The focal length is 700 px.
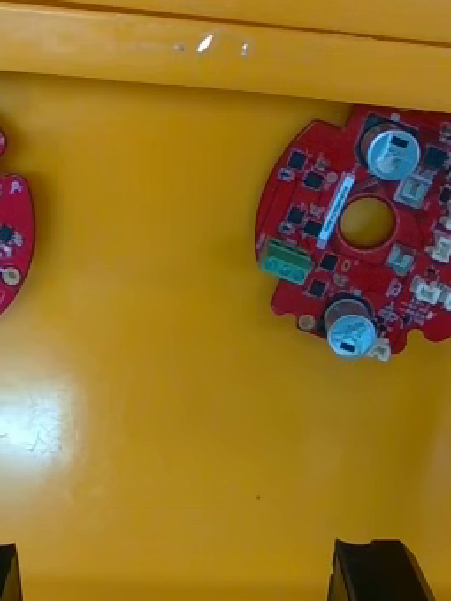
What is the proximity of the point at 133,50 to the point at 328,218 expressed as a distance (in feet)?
0.351

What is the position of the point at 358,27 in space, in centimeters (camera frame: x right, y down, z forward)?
(3.0, -6.2, 15.6)

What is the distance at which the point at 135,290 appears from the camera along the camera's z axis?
0.825ft

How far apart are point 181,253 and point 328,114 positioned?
0.228 ft

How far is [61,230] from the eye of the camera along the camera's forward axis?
0.238m

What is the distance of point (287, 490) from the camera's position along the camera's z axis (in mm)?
302

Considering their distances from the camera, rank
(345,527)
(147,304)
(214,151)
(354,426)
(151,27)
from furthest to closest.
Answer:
(345,527)
(354,426)
(147,304)
(214,151)
(151,27)

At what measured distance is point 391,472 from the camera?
11.94 inches

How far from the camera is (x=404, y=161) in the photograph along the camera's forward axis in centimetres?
21.5

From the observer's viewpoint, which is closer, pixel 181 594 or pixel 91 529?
pixel 91 529

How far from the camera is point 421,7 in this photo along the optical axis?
0.155m

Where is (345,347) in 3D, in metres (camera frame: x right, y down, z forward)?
(0.040, 0.015, 0.241)

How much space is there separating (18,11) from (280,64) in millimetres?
60

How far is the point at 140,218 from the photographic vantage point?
239mm

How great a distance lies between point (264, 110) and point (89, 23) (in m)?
0.088

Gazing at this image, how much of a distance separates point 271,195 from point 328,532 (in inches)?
6.31

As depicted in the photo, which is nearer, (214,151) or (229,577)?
(214,151)

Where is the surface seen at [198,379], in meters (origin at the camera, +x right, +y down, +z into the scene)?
(-0.010, 0.030, 0.272)

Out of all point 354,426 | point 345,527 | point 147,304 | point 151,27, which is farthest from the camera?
point 345,527

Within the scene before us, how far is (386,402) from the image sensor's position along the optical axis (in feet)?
0.936

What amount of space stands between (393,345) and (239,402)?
2.49 inches

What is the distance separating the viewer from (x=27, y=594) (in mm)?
316

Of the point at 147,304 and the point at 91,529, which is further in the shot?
the point at 91,529
